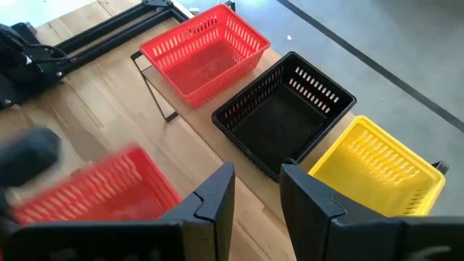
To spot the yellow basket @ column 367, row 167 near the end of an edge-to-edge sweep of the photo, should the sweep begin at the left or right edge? Left.
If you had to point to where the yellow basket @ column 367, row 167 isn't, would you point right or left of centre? Left.
